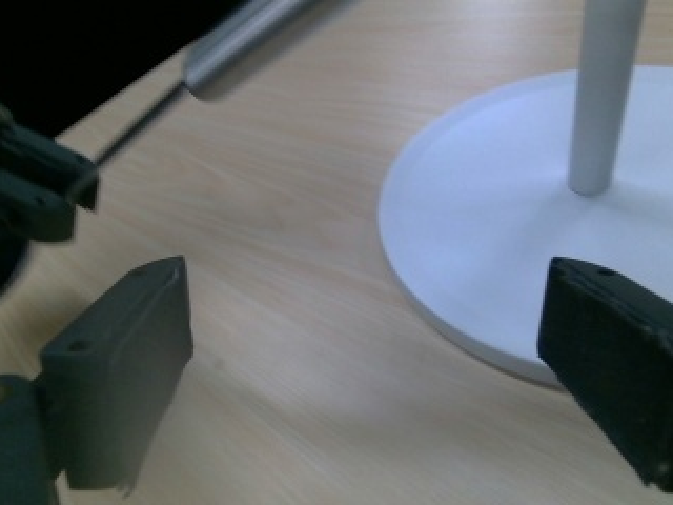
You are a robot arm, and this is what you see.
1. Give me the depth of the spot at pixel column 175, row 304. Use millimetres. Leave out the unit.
89
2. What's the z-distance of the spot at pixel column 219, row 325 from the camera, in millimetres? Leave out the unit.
244
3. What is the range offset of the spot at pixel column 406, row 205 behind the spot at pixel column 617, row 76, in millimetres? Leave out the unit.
74
